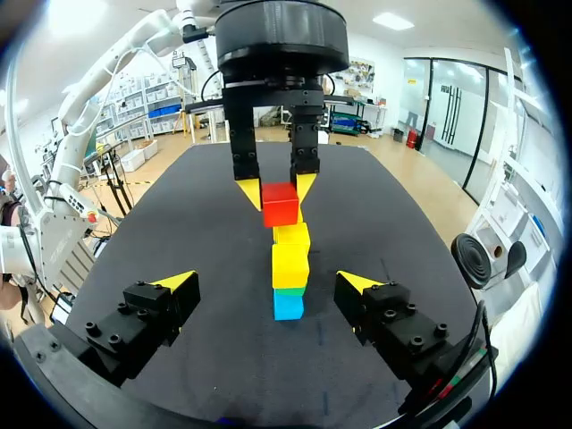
The physical width of the red cube located at <281, 203> comes out to 0.031m.
